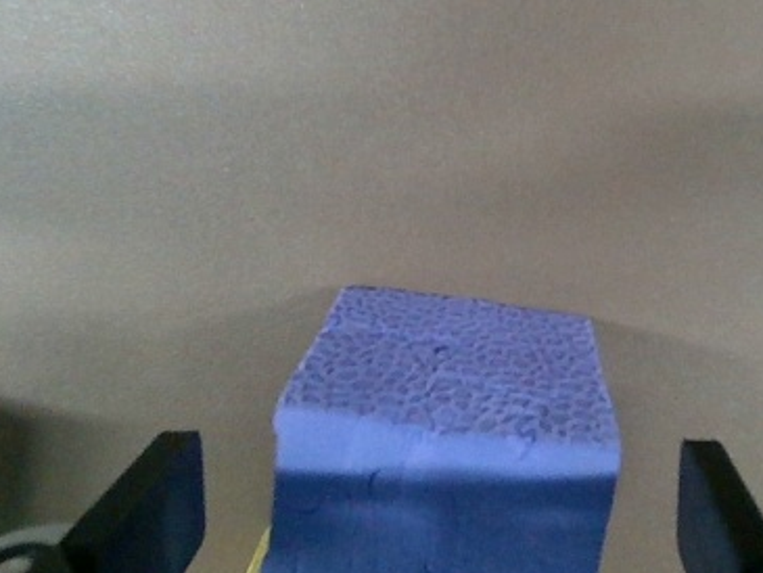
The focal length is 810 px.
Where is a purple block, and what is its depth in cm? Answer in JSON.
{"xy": [448, 425], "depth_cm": 13.2}
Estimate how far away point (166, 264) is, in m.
0.188
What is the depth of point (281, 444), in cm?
13.0
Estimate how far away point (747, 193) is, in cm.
18.3
